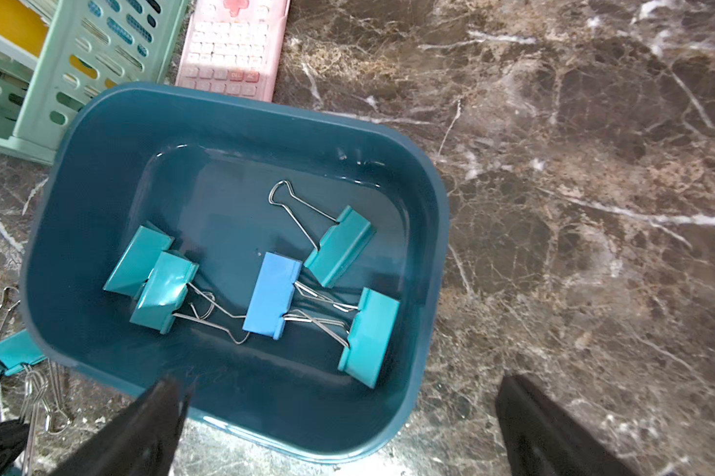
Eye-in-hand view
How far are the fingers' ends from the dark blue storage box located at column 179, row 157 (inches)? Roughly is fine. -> The fingertips are 9 inches from the dark blue storage box located at column 179, row 157.
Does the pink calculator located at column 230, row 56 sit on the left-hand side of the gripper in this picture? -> yes
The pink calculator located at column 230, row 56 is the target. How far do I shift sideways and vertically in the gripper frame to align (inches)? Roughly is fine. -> To center the pink calculator located at column 230, row 56 on the tool axis, the gripper moves 3 inches left and 3 inches up.
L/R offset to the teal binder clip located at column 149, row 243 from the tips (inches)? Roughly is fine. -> From here, 6 inches left.
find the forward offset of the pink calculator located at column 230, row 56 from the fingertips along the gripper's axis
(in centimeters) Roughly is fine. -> About 22 centimeters, forward only.
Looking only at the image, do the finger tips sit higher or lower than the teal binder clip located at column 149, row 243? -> The finger tips are lower in the image.
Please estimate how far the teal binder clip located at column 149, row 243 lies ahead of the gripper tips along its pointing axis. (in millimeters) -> Around 146 millimeters to go.
